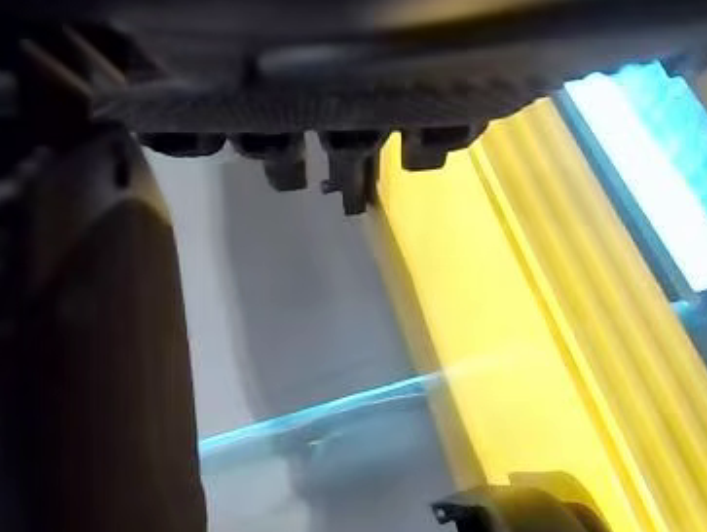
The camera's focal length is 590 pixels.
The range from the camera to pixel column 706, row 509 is 23.2 centimetres.
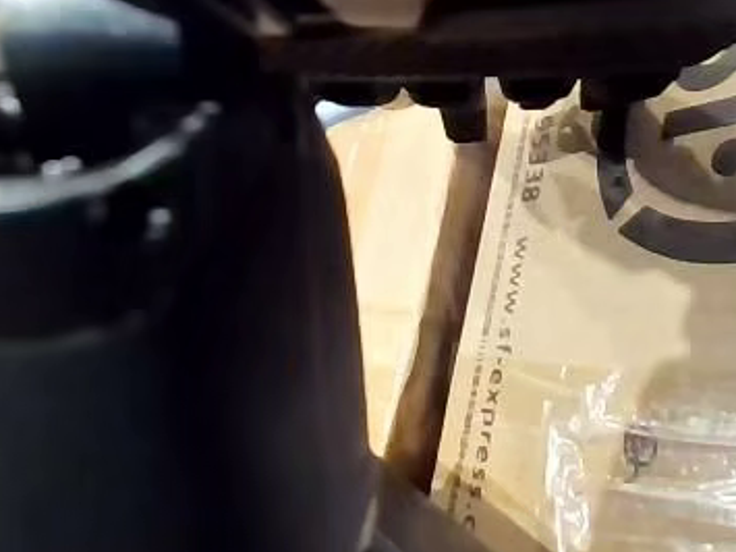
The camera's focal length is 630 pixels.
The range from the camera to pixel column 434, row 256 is 21.6 centimetres.
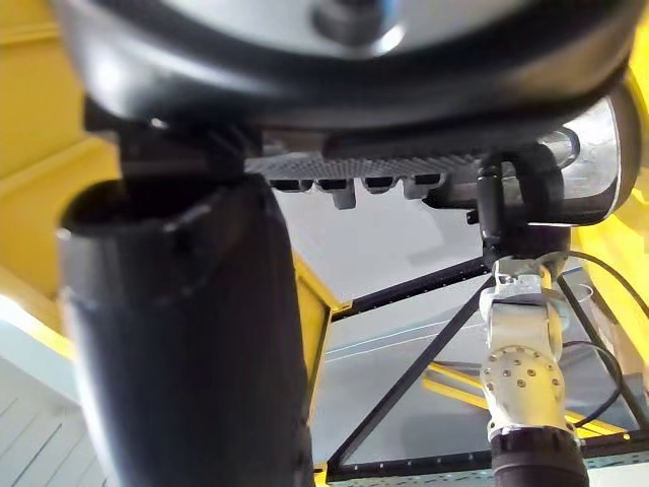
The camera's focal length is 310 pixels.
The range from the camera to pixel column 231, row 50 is 5.2 centimetres.
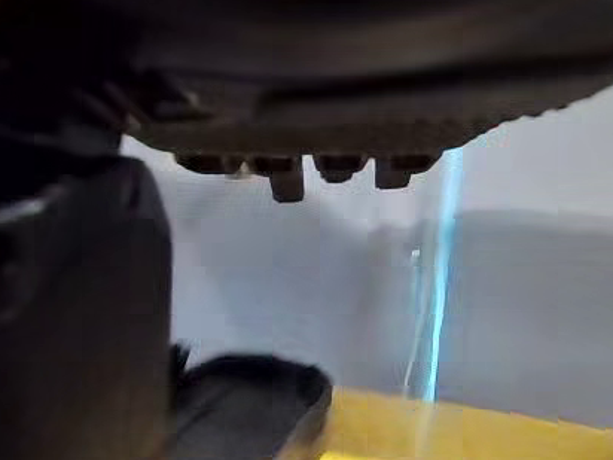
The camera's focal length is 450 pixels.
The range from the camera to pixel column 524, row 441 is 17.6 centimetres.
